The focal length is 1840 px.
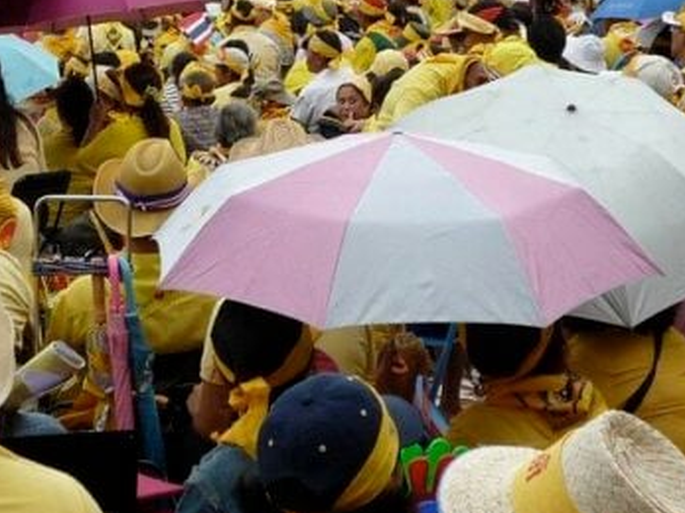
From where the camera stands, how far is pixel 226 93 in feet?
33.0

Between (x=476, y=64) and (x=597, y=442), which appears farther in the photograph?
(x=476, y=64)

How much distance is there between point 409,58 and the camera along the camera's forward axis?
37.7 feet

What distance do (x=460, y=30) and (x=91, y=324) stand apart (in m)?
6.35

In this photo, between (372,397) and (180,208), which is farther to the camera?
(180,208)

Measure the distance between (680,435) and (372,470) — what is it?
1461 millimetres

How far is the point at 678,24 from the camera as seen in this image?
931 centimetres

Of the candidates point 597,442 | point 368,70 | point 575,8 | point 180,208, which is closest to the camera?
point 597,442

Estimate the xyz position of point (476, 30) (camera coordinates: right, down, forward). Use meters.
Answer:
(0.78, -1.31, 10.62)

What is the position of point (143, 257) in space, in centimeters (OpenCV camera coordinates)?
(-54, 0, 500)

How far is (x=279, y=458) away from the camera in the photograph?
2797 mm

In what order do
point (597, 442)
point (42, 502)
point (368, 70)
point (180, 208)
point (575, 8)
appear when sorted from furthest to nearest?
point (575, 8) > point (368, 70) > point (180, 208) > point (42, 502) > point (597, 442)

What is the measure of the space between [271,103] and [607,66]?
1.85 m

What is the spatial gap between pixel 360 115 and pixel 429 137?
16.1 feet

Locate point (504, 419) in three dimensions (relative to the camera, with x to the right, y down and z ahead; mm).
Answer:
(331, 332, 3800)

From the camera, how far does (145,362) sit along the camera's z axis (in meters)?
4.61

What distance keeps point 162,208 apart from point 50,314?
17.5 inches

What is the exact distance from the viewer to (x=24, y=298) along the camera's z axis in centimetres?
508

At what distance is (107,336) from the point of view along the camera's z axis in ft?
15.1

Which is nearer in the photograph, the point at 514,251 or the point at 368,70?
the point at 514,251

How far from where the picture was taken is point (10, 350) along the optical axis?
312 centimetres

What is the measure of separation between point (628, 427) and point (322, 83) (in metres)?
7.76

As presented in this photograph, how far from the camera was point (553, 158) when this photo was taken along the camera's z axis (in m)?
4.71
